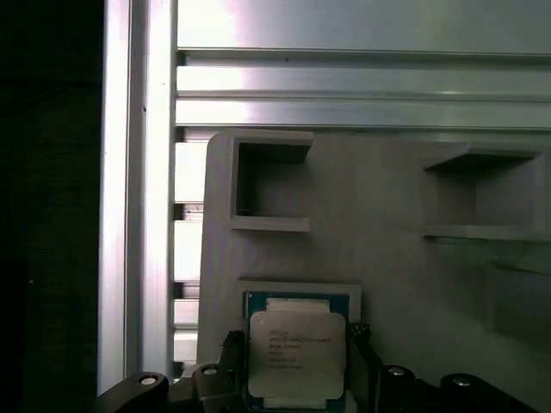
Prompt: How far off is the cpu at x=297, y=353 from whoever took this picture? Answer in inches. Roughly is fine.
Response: 6in from the camera.

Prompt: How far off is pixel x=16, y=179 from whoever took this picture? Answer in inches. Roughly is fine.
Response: 39in from the camera.

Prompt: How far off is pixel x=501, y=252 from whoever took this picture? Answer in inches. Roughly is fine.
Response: 7in from the camera.

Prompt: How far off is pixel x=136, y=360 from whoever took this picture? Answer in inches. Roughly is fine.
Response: 7in from the camera.

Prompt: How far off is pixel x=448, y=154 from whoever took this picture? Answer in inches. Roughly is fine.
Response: 6in from the camera.

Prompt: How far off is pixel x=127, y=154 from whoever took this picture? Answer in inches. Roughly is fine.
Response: 7in from the camera.

